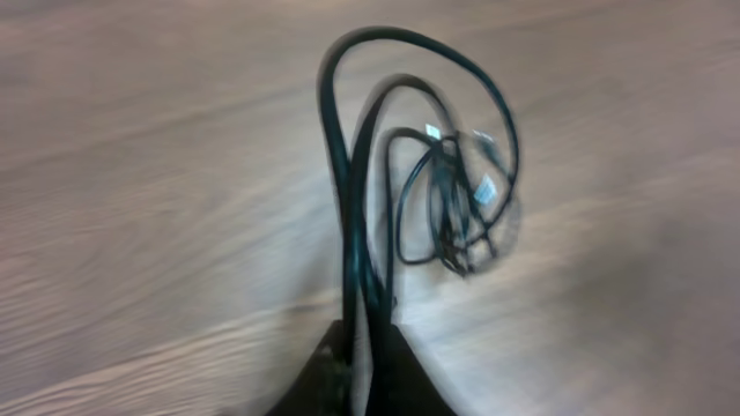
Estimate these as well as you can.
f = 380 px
Operator: What is the distance between the camera and pixel (325, 20)? Measure in centimeters.
Robot: 41.5 centimeters
Operator: Pixel (193, 213) — depth? Measure in centimeters.
Robot: 36.7 centimeters
Operator: What distance separates pixel (187, 238) from the camera? Measure in centimeters.
Robot: 36.2 centimeters
Operator: What is the direct line distance between pixel (193, 213) and pixel (187, 238)? Measure in centimeters.
Robot: 2.5 centimeters
